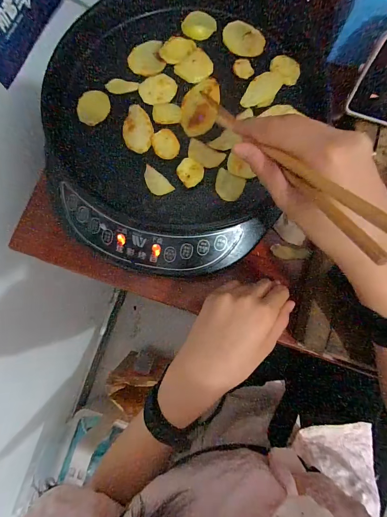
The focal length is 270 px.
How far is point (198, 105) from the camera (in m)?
0.321
